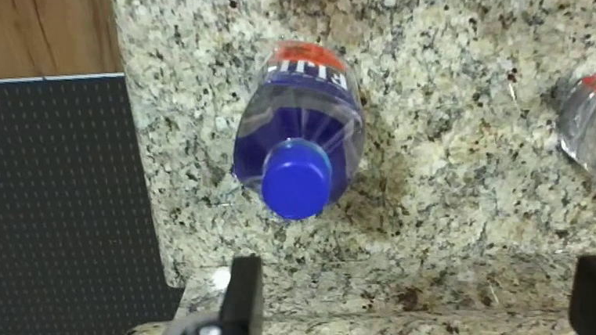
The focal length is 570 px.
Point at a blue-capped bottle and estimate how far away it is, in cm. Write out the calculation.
Location: (302, 121)
Edges: (246, 106), (359, 159)
Apparent size = √((359 - 246)² + (159 - 106)²) = 125 px
Actual size ≈ 6.1 cm
Distance from the camera = focal length × actual size / apparent size = 570 × 6.1 / 125 = 27.8 cm
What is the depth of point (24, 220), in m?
1.413
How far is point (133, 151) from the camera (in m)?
1.328
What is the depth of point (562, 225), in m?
0.453
